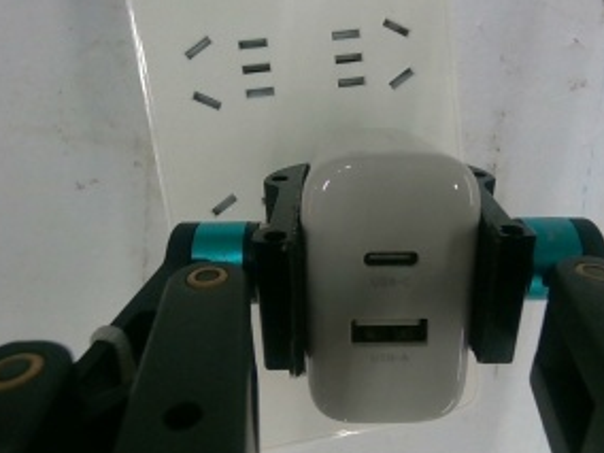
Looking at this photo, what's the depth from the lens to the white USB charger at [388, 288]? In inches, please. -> Roughly 3.6 in
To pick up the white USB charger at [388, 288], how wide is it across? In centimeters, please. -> Roughly 3.2 cm
